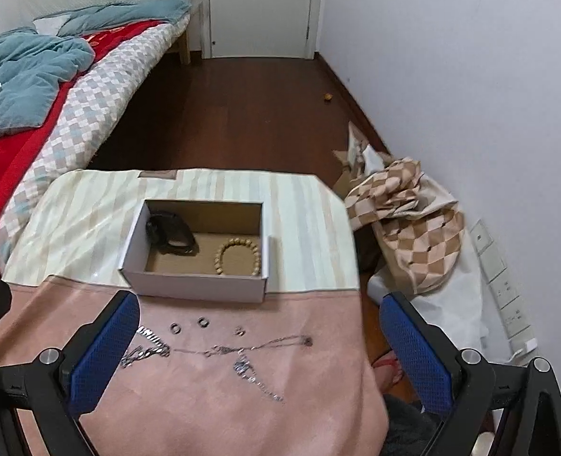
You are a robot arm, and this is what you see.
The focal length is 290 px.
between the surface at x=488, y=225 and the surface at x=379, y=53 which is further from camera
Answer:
The surface at x=379, y=53
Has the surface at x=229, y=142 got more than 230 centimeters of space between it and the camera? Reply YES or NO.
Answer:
NO
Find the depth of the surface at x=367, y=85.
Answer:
141 centimeters
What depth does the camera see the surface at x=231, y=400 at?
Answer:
30 centimeters
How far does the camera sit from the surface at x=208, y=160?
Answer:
125 centimeters
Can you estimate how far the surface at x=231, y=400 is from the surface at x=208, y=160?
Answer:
111 centimeters
